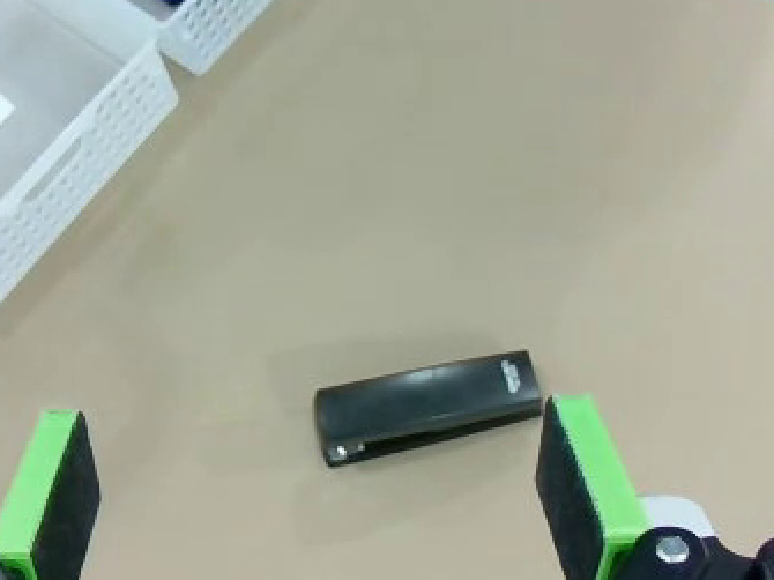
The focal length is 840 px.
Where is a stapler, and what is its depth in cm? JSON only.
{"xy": [433, 407], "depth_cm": 40.1}
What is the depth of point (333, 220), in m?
0.506
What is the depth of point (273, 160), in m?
0.534
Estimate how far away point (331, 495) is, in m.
0.432
